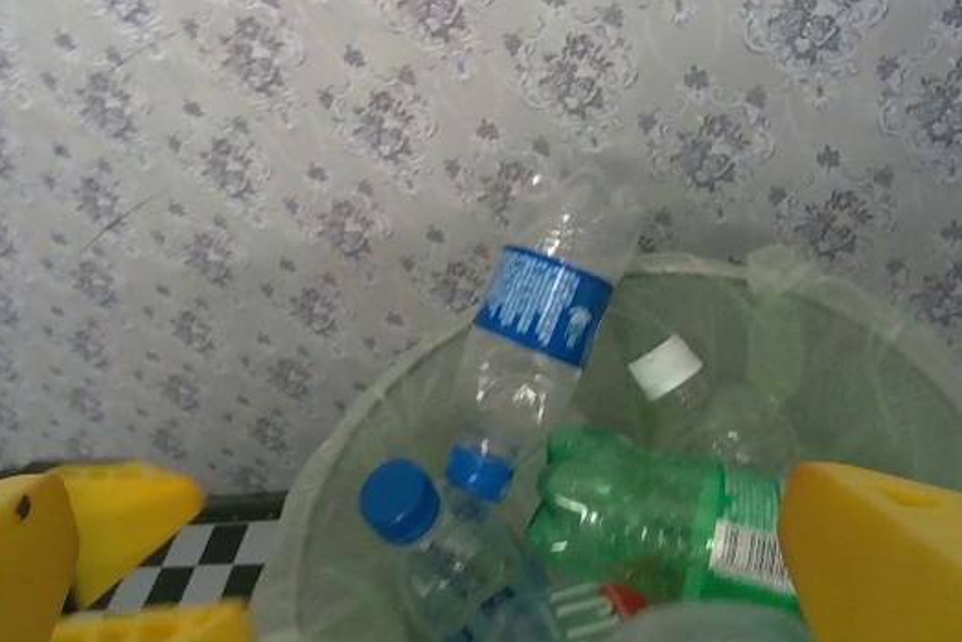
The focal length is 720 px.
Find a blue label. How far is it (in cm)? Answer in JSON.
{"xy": [541, 304], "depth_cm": 31.5}
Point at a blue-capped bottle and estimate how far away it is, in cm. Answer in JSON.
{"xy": [578, 223], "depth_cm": 32.2}
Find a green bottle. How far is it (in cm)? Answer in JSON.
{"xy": [677, 527], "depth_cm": 27.3}
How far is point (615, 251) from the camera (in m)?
0.329
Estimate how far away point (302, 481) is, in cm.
32.8
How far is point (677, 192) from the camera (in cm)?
41.7
